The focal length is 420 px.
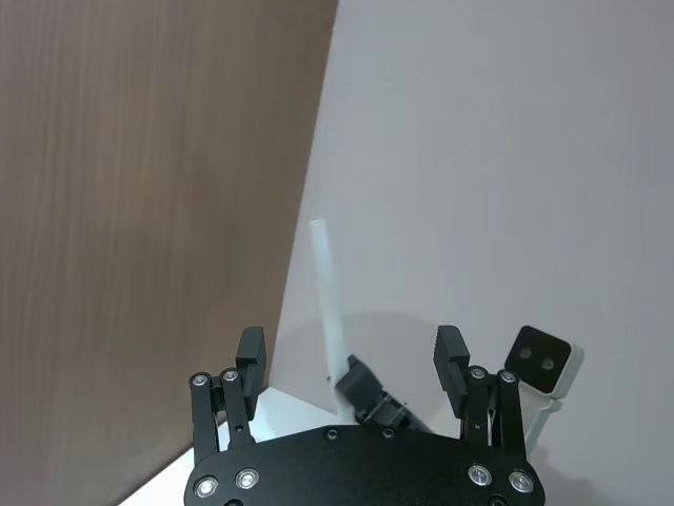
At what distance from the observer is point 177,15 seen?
1.343 feet

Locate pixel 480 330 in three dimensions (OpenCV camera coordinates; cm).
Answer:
(23.9, 12.4, 68.3)

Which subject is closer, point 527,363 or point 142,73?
point 527,363

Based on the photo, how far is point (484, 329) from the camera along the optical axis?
0.680 metres

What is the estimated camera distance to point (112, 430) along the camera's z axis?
0.479 meters

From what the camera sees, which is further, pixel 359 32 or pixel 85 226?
pixel 359 32

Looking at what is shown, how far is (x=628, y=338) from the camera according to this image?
0.606m

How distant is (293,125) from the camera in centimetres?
67.2

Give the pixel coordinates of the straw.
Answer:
[329,317]

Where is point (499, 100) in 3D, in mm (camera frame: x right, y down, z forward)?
(247, -233, 621)

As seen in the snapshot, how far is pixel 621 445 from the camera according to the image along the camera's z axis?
0.628 metres

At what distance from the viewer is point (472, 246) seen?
668 millimetres

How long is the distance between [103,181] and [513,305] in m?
0.588

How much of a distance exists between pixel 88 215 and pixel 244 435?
32.1 centimetres

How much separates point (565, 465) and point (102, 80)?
0.815 m

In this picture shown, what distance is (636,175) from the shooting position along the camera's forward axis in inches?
22.62

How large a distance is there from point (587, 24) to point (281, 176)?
1.613 feet

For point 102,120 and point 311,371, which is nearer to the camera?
point 102,120
